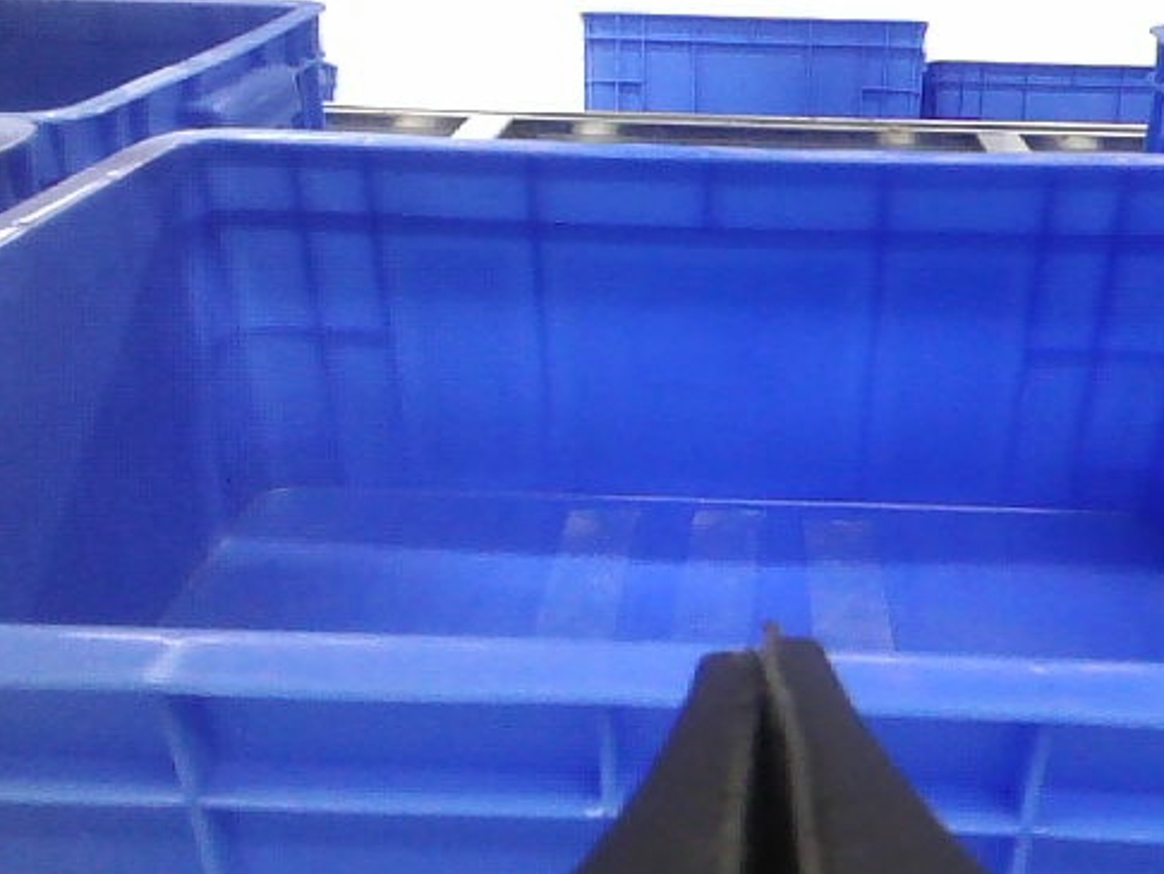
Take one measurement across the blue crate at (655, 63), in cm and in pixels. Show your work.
Real size ≈ 38.0 cm
Edge pixels: (588, 61), (924, 71)
Size in pixels = sqrt((924 - 588)^2 + (71 - 61)^2) = 336 px
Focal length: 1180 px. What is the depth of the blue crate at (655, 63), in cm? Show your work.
Depth = focal length * real size / size in pixels = 1180 * 38.0 / 336 = 133.5 cm
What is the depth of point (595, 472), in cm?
52.2
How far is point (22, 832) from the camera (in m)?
0.204
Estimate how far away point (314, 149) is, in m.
0.460
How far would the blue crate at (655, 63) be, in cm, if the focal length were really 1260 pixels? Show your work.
Depth = focal length * real size / size in pixels = 1260 * 38.0 / 336 = 142.5 cm
